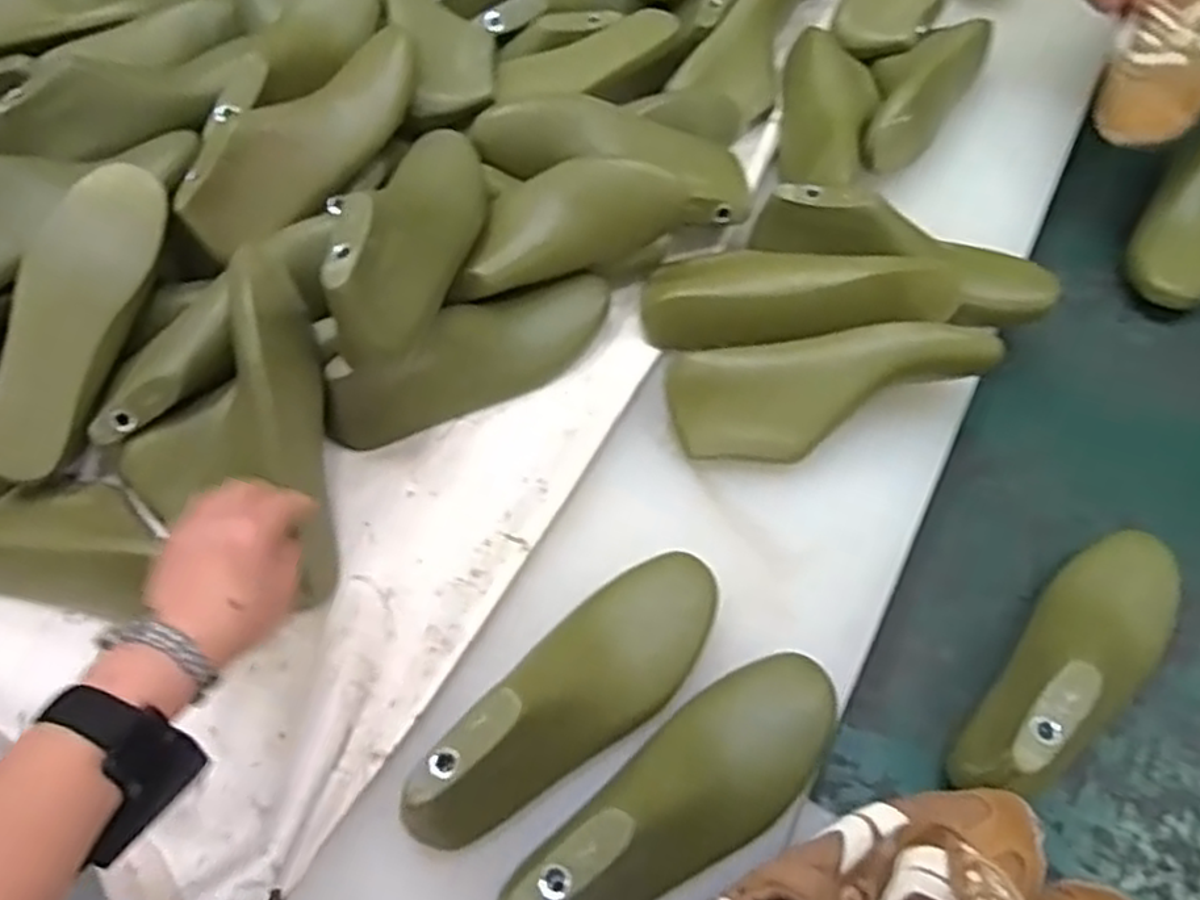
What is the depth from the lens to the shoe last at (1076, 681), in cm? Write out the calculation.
Edges: (1153, 535), (1005, 789)
Actual size parallel to the image plane ≈ 19.4 cm
Size in pixels = √((1153 - 1005)² + (789 - 535)²) = 294 px
Focal length ≈ 890 px
Distance from the camera = focal length × actual size / size in pixels = 890 × 19.4 / 294 = 58.7 cm
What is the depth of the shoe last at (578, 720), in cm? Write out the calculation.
Edges: (416, 839), (713, 576)
Actual size parallel to the image plane ≈ 24.1 cm
Size in pixels = √((713 - 416)² + (839 - 576)²) = 397 px
Distance from the camera = focal length × actual size / size in pixels = 890 × 24.1 / 397 = 54.0 cm
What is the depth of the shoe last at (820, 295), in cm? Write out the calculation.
Edges: (641, 310), (957, 278)
Actual size parallel to the image plane ≈ 25.2 cm
Size in pixels = √((957 - 641)² + (310 - 278)²) = 318 px
Distance from the camera = focal length × actual size / size in pixels = 890 × 25.2 / 318 = 70.5 cm
